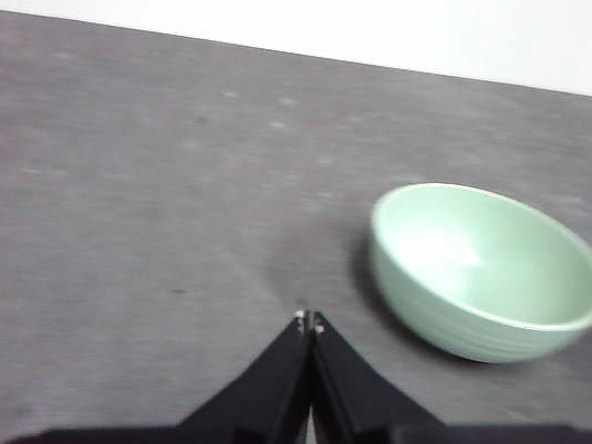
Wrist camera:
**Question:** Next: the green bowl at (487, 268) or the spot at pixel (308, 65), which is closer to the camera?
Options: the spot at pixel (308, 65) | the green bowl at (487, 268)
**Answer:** the green bowl at (487, 268)

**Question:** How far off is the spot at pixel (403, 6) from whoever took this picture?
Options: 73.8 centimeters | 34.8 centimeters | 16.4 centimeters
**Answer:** 73.8 centimeters

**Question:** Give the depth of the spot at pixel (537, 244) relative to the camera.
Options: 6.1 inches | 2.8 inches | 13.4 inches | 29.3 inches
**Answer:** 13.4 inches

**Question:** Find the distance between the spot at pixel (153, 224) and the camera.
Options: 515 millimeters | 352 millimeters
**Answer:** 352 millimeters

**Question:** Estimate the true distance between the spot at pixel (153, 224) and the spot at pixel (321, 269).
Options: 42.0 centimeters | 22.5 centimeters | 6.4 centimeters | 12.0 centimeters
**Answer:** 12.0 centimeters

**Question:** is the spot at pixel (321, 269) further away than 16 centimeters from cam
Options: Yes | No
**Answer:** Yes

